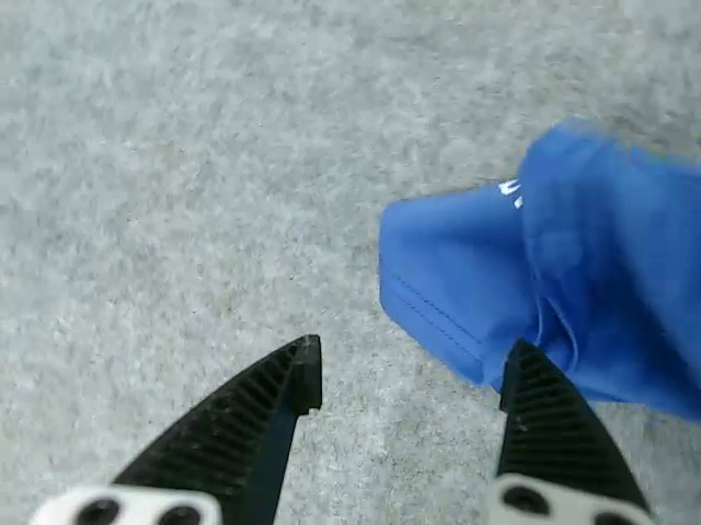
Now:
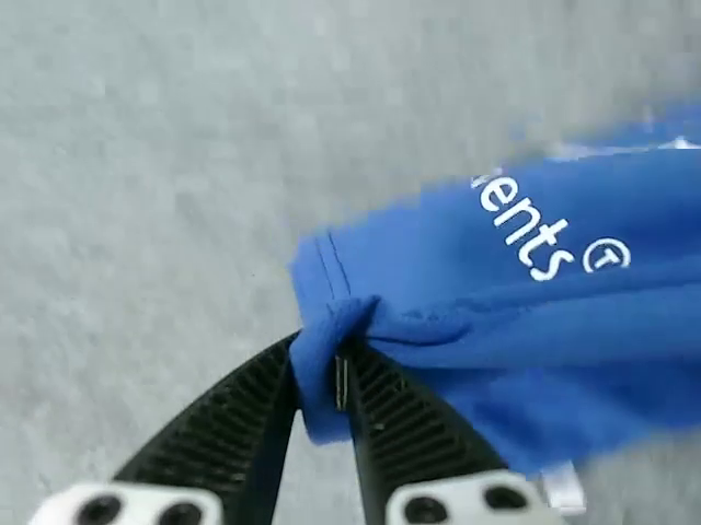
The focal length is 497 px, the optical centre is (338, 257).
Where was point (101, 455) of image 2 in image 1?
[123, 310]
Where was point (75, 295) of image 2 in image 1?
[110, 140]
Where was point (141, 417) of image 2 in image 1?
[170, 275]
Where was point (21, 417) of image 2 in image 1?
[40, 264]
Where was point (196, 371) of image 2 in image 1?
[232, 232]
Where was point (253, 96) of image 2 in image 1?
out of view
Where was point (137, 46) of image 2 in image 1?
out of view
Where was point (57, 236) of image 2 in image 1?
[96, 74]
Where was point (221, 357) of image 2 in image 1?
[261, 220]
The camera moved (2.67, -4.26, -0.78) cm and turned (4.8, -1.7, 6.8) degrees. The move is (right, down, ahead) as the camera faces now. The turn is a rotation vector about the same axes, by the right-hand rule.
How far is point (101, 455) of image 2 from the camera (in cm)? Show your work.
In image 1: (123, 310)
Lens distortion: small
Corrected for the turn = (123, 310) rotated by (-4.8, 1.7, -6.8) degrees = (148, 376)
Disparity in y = 376 − 455 = -79 px
Pixels from centre = 376 − 257 = 119 px
Depth = (focal length × move down − pixels from centre × move ahead) ÷ disparity = (497 × (-4.26) − 119 × (-0.78)) ÷ (-79) = (-2117.22 − (-92.82)) ÷ (-79) = -2024.4 ÷ (-79) = 25.6 cm
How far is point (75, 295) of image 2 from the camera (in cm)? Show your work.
In image 1: (110, 140)
Lens distortion: small
Corrected for the turn = (110, 140) rotated by (-4.8, 1.7, -6.8) degrees = (121, 210)
Disparity in y = 210 − 295 = -85 px
Pixels from centre = 210 − 257 = -47 px
Depth = (focal length × move down − pixels from centre × move ahead) ÷ disparity = (497 × (-4.26) − (-47) × (-0.78)) ÷ (-85) = (-2117.22 − 36.66) ÷ (-85) = -2153.88 ÷ (-85) = 25.3 cm
